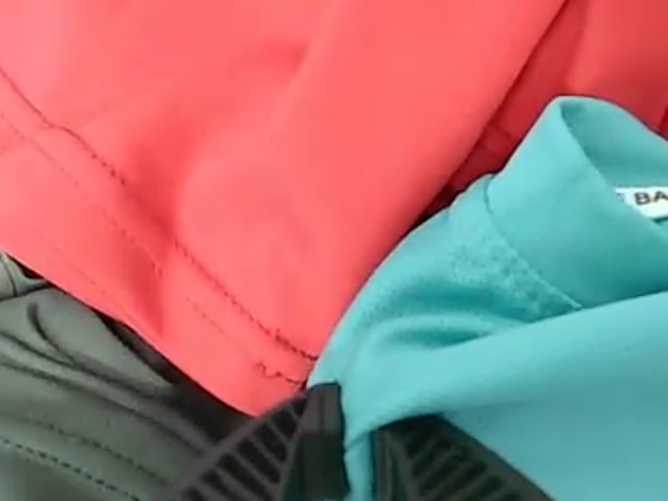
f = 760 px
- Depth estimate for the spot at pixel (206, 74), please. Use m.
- Approx. 0.162m.
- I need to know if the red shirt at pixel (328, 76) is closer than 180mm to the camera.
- Yes.
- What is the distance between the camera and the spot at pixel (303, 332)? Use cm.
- Approx. 14.5cm.
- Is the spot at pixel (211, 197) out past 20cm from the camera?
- No.
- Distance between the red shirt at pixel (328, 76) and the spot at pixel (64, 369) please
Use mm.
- Approx. 86mm.
